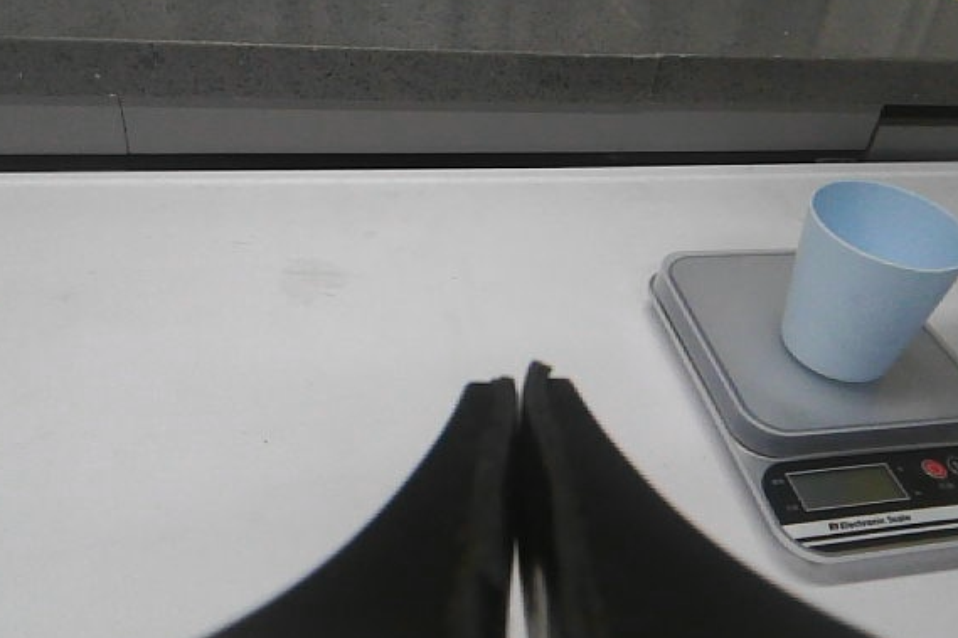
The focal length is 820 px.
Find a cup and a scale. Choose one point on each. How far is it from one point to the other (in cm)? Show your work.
Cup: pixel (835, 310), depth ≈ 40.0 cm
Scale: pixel (891, 465), depth ≈ 40.5 cm
Difference in the image plane ≈ 8.1 cm
Depth difference = 40.5 - 40.0 = 0.5 cm
Distance = √(difference in the image plane² + depth difference²) = √(8.1² + 0.5²) = 8.1 cm
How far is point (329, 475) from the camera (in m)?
0.389
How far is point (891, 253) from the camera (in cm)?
43.4
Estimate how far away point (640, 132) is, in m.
0.659
